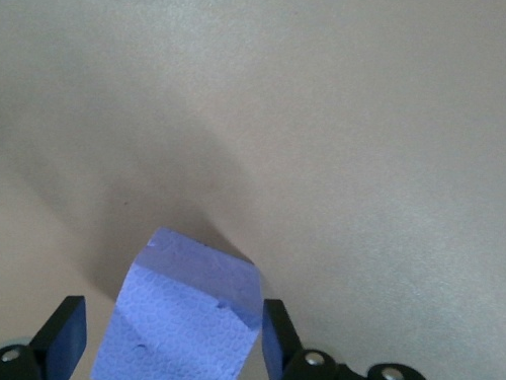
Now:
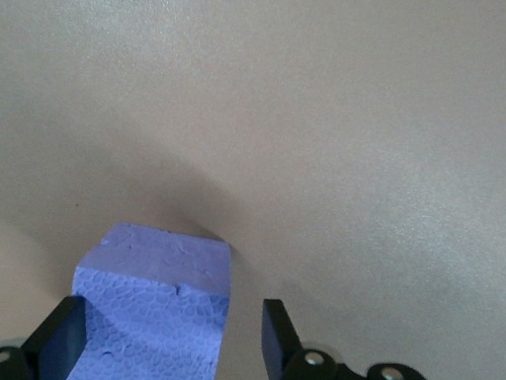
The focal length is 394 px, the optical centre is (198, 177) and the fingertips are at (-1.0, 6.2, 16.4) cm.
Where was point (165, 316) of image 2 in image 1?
[202, 324]
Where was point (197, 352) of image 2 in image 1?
[223, 361]
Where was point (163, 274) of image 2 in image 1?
[206, 285]
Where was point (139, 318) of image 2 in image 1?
[178, 321]
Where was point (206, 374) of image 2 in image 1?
out of view
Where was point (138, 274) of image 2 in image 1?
[185, 281]
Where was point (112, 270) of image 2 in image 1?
[164, 273]
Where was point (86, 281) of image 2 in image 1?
[139, 278]
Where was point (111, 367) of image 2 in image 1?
[142, 359]
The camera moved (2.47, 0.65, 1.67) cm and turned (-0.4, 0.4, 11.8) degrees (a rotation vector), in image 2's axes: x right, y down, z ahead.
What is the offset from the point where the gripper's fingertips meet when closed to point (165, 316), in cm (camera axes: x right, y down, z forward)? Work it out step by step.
Match in image 1: (202, 324)
Lens distortion: small
Without the rotation = (202, 324) rotated by (0.4, -0.4, -11.8) degrees = (229, 317)
Disparity in x = 229 - 165 = 64 px
Pixels from centre = 229 - 198 = 31 px
Depth = (focal length × move right - pixels from centre × move ahead) / disparity = (394 × 2.47 - 31 × 1.67) / 64 = (973.18 - 51.77) / 64 = 921.41 / 64 = 14.4 cm
Right of the camera = (x - centre x) × depth / focal length = (165 - 198) × 14.4 / 394 = -1.2 cm
Down from the camera = (y - centre y) × depth / focal length = (316 - 177) × 14.4 / 394 = 5.1 cm
Offset = (right, down, depth) - fingertips = (-1.2, 5.1, 14.4) - (-1.0, 6.2, 16.4) = (-0.2, -1.1, -2.0) cm
Between the fingers? maybe
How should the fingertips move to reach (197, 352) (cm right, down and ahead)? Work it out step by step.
Match in image 1: (223, 361)
Lens distortion: small
Without the rotation = (223, 361) rotated by (0.4, -0.4, -11.8) degrees = (257, 349)
Disparity in x = 257 - 197 = 60 px
Pixels from centre = 257 - 198 = 59 px
Depth = (focal length × move right - pixels from centre × move ahead) / disparity = (394 × 2.47 - 59 × 1.67) / 60 = (973.18 - 98.53) / 60 = 874.65 / 60 = 14.6 cm
Right of the camera = (x - centre x) × depth / focal length = (197 - 198) × 14.6 / 394 = 0.0 cm
Down from the camera = (y - centre y) × depth / focal length = (352 - 177) × 14.6 / 394 = 6.5 cm
Offset = (right, down, depth) - fingertips = (0.0, 6.5, 14.6) - (-1.0, 6.2, 16.4) = (1.0, 0.3, -1.8) cm
Between the fingers? yes
